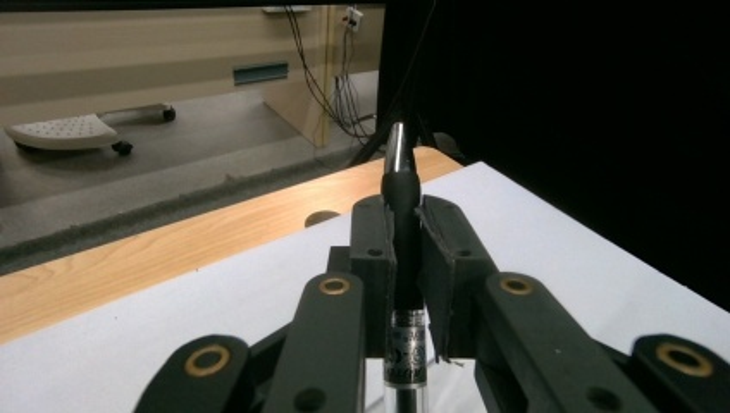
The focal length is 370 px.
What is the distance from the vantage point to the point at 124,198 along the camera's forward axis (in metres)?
1.297

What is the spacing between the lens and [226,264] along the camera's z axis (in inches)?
13.31

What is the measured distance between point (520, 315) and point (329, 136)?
177.1 centimetres

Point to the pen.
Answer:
(403,258)

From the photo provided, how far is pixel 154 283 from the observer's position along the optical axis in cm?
33.6

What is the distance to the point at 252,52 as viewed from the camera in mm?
1303

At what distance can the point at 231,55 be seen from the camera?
1.270 m

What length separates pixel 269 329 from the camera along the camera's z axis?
0.961ft

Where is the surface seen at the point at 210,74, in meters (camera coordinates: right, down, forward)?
(-0.520, -0.447, 1.264)

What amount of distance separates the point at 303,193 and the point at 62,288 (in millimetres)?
252

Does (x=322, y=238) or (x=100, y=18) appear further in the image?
(x=100, y=18)

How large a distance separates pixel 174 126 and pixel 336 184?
4.991 ft

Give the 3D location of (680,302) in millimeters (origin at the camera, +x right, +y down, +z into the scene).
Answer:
(313, 95, 365)

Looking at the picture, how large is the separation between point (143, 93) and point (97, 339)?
3.738 ft

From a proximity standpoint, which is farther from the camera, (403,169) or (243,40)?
(243,40)

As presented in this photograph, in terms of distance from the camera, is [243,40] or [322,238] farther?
[243,40]

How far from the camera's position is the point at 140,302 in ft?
0.978

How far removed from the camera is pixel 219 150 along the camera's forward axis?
5.256ft
